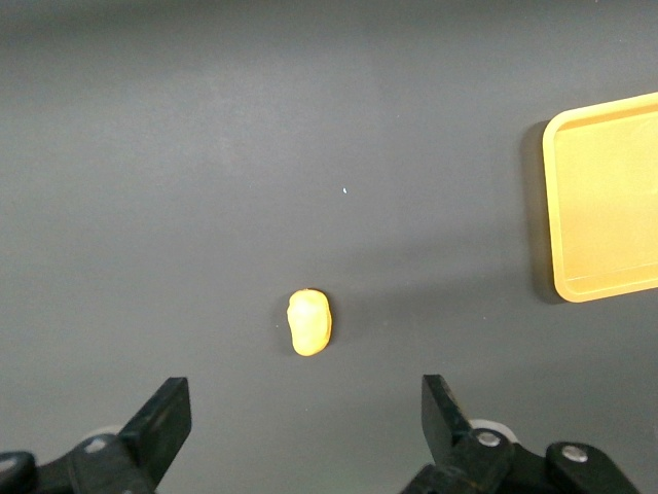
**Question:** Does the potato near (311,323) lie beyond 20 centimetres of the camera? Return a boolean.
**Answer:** True

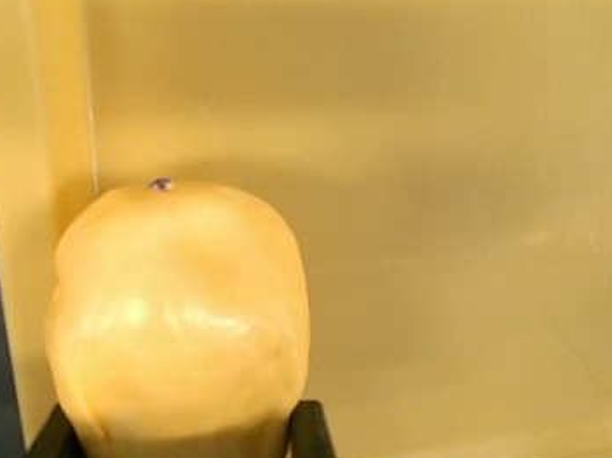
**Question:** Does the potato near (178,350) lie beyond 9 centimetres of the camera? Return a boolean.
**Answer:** True

